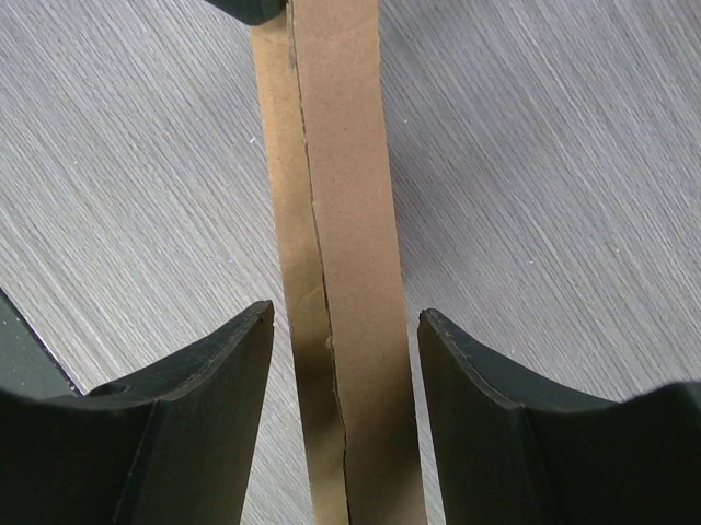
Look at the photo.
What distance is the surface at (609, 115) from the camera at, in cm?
23.2 centimetres
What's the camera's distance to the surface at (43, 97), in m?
0.237 metres
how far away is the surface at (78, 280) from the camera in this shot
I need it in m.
0.250 metres
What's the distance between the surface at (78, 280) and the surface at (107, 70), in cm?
12.1 centimetres
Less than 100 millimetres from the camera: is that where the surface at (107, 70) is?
No
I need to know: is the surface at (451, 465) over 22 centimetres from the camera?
No
